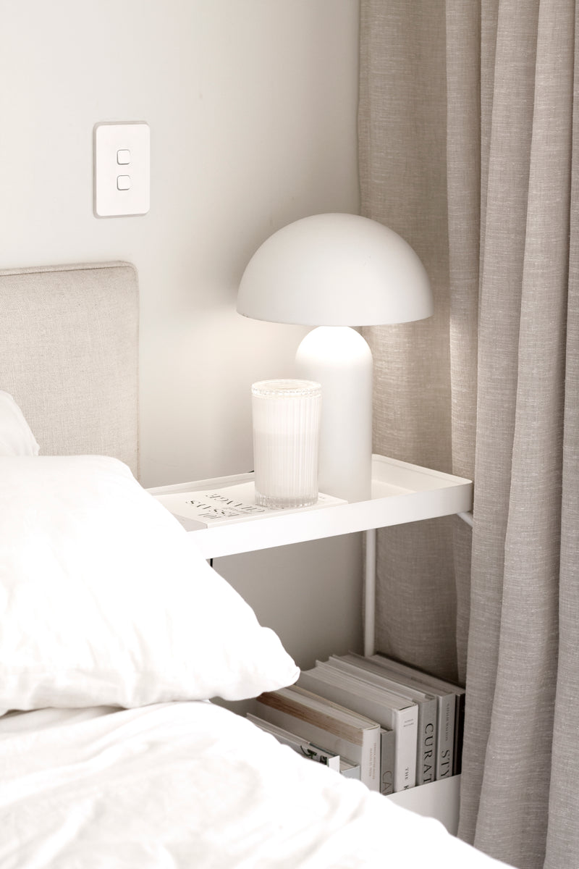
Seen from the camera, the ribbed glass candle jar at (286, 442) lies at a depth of 2.1 meters.
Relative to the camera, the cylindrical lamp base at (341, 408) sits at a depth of 2.1 meters.
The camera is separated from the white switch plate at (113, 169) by 2.1 meters.
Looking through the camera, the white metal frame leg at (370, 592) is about 2.4 meters away.
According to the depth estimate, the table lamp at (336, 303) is 2.0 meters from the camera.
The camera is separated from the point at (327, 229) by 2.1 meters.
